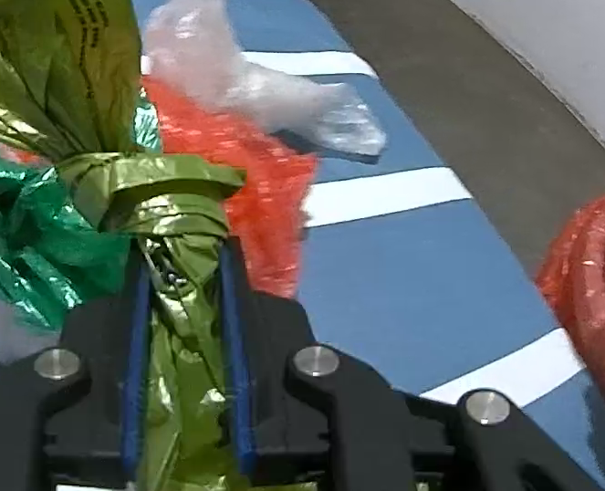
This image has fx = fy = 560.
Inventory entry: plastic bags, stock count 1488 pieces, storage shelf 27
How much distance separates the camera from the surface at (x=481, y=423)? 76 mm
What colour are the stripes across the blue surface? White
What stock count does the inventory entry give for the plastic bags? 1488 pieces
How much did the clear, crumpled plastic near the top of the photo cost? Can't tell from the photo
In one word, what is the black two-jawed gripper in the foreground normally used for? Grasping
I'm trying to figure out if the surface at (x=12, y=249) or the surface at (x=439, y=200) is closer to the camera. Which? the surface at (x=12, y=249)
